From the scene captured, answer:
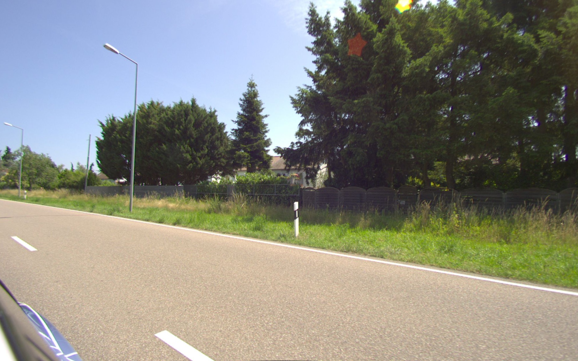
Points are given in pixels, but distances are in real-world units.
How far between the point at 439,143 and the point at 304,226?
6962 mm

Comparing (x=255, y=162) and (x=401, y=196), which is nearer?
(x=401, y=196)

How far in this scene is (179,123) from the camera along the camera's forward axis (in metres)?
29.5

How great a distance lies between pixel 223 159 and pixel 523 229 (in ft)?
101

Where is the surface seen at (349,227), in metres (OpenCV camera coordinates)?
(2.37, 1.71, 11.02)

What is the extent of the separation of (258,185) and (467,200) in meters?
14.6

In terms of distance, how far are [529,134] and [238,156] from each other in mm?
22244

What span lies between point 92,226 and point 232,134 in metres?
20.1

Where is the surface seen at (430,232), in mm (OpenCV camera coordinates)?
(4542, 1616, 9382)

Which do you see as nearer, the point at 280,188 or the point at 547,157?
the point at 547,157

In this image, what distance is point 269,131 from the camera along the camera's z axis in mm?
31003

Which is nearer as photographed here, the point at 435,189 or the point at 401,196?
the point at 435,189

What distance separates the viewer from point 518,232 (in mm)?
7876

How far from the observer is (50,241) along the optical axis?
27.4 feet

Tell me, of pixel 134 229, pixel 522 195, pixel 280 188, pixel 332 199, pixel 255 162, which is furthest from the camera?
pixel 255 162

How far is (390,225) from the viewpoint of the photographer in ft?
33.6

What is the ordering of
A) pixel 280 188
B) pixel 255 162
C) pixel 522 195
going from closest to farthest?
pixel 522 195 < pixel 280 188 < pixel 255 162

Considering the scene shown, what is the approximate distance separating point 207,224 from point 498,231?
961 centimetres

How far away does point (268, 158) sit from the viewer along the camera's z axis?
101 feet

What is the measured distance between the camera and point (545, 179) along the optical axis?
13.1 meters

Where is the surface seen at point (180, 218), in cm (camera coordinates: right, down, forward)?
(-477, 175, 1374)

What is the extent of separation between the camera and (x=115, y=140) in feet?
118

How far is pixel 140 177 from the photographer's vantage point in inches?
1486
